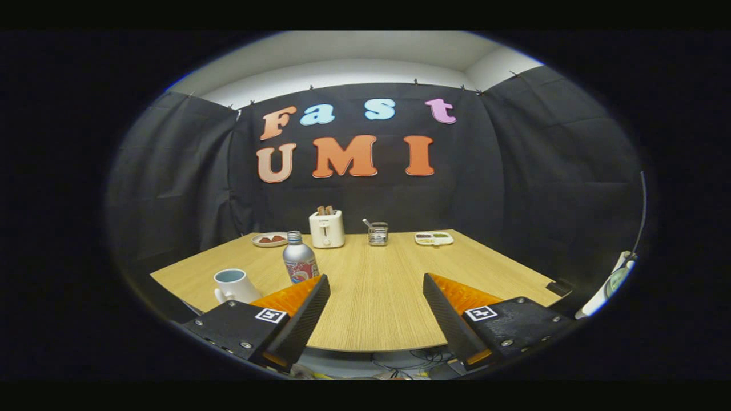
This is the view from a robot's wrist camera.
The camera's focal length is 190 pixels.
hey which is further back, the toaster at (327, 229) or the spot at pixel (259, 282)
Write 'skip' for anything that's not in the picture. toaster at (327, 229)
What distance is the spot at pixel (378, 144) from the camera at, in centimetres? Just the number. 95.1
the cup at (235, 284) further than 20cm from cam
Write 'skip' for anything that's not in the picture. Yep.
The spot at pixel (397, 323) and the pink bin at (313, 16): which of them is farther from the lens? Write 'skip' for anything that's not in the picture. skip
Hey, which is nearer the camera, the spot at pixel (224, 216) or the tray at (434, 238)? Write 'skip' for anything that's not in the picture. tray at (434, 238)
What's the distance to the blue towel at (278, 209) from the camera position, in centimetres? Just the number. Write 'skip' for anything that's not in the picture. skip
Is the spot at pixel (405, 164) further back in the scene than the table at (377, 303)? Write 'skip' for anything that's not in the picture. Yep.
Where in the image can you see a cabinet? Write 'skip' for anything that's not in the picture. skip
